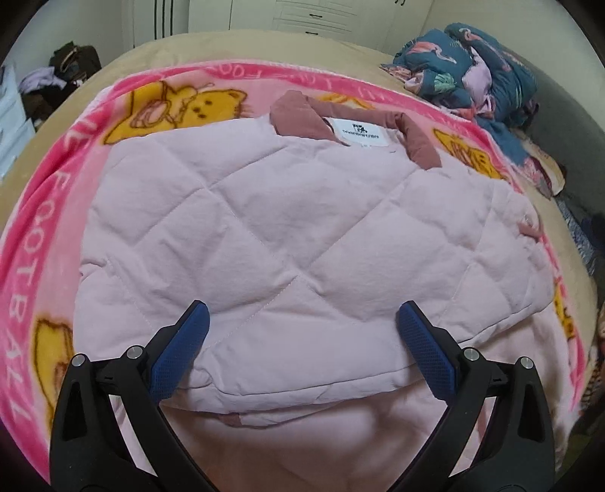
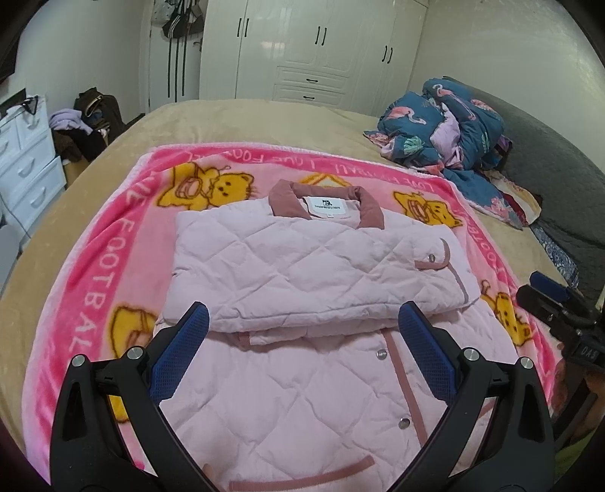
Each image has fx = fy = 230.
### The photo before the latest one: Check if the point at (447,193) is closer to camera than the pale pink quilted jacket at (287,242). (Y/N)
N

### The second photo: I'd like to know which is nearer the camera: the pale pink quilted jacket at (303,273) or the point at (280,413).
point at (280,413)

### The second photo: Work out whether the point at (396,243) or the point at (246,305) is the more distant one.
point at (396,243)

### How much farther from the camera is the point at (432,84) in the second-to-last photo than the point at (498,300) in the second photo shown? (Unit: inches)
6.4

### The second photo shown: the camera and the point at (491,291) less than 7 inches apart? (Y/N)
N

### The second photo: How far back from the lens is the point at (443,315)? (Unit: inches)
12.4

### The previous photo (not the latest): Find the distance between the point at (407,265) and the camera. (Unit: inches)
4.7

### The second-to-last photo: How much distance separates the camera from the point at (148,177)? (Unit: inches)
4.8

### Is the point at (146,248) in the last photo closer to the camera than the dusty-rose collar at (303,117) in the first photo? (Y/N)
N

